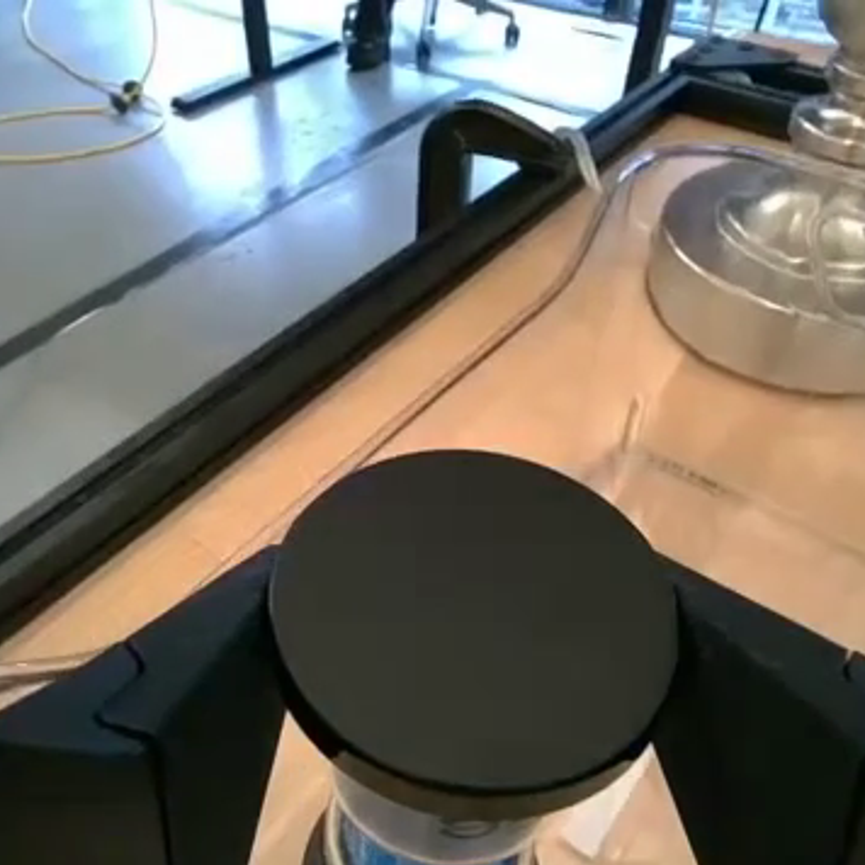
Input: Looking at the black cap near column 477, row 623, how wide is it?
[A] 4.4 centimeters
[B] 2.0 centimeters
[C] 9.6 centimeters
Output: [A] 4.4 centimeters
